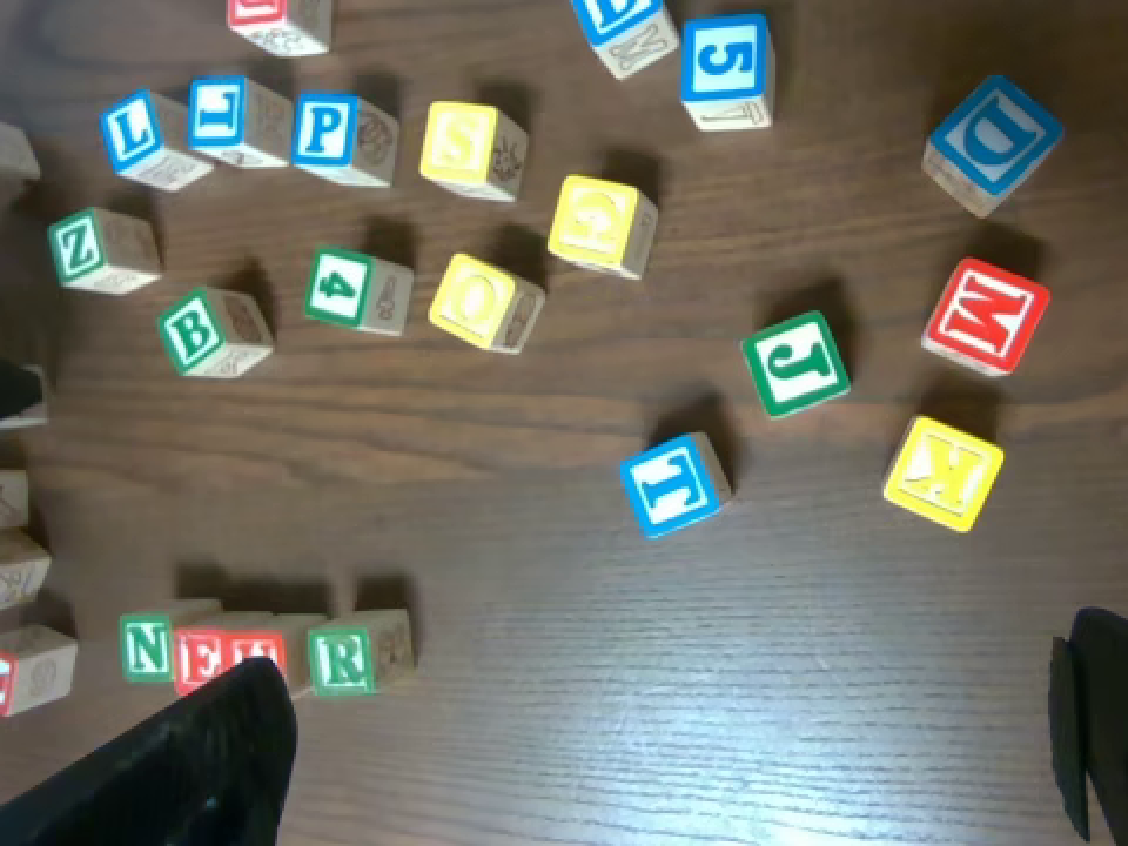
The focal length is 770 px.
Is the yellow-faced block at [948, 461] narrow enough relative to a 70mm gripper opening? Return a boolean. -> true
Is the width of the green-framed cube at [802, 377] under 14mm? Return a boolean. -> false
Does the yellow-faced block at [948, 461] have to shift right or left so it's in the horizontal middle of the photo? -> left
